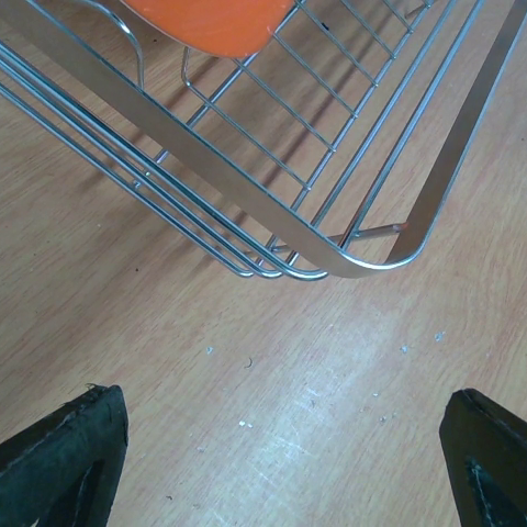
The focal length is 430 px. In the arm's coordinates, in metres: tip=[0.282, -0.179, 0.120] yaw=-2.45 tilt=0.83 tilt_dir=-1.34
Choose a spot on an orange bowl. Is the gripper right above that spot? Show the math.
Orange bowl: pixel (222, 27)
Going straight down, the gripper lands at: (175, 395)
Gap right in the image ≈ -0.011 m (measured parallel to the ground, though from here the point appears right of the landing spot)
Gap up in the image ≈ 0.126 m
Image right, in the arm's axes = (cos(yaw), sin(yaw)) = (cos(-2.45), sin(-2.45)) = (-0.770, -0.638)
Image up, in the arm's axes = (-sin(yaw), cos(yaw)) = (0.638, -0.770)
Move = gap right × image right + gap up × image up = -0.011 × (-0.770, -0.638) + 0.126 × (0.638, -0.770) = (0.089, -0.090) m
Goal = tip + move = (0.282, -0.179) + (0.089, -0.090) = (0.371, -0.269) m
Distance to move = √(0.089² + (-0.090)²) = 0.127 m
Lined up (within 0.02 m)? 0.127 ≥ 0.02, so no
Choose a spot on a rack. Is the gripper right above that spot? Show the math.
Rack: pixel (276, 214)
Going straight down, the gripper lands at: (175, 395)
Gap right in the image ≈ 0.000 m
Gap up in the image ≈ 0.048 m
Image right, in the arm's axes = (cos(yaw), sin(yaw)) = (cos(-2.45), sin(-2.45)) = (-0.770, -0.638)
Image up, in the arm's axes = (-sin(yaw), cos(yaw)) = (0.638, -0.770)
Move = gap right × image right + gap up × image up = 0.000 × (-0.770, -0.638) + 0.048 × (0.638, -0.770) = (0.031, -0.037) m
Goal = tip + move = (0.282, -0.179) + (0.031, -0.037) = (0.313, -0.216) m
Distance to move = √(0.031² + (-0.037)²) = 0.048 m
Lined up (within 0.02 m)? 0.048 ≥ 0.02, so no
